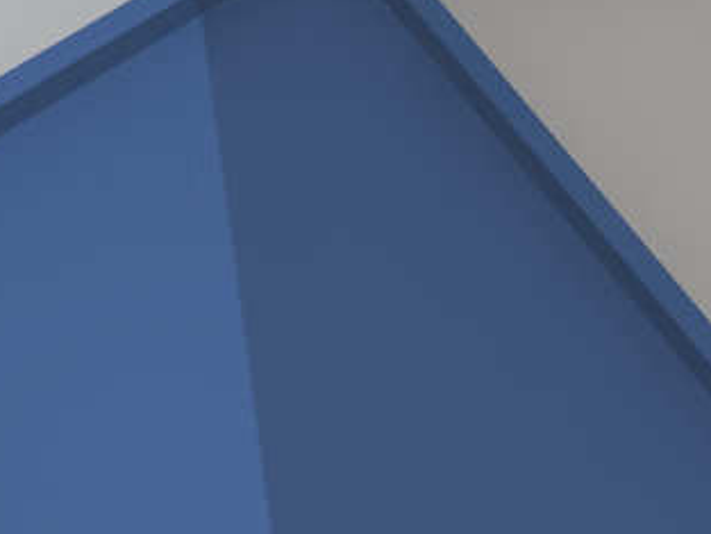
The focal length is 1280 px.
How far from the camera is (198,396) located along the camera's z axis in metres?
0.266

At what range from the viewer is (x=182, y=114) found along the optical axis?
0.290 m

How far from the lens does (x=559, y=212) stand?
0.932ft

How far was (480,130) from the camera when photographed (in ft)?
0.955

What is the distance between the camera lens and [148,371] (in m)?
0.268

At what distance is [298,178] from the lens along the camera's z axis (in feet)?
0.935

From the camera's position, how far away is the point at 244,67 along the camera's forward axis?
29.4 cm

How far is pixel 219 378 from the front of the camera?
26.8 centimetres

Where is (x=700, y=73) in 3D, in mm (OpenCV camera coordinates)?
(82, -46, 302)

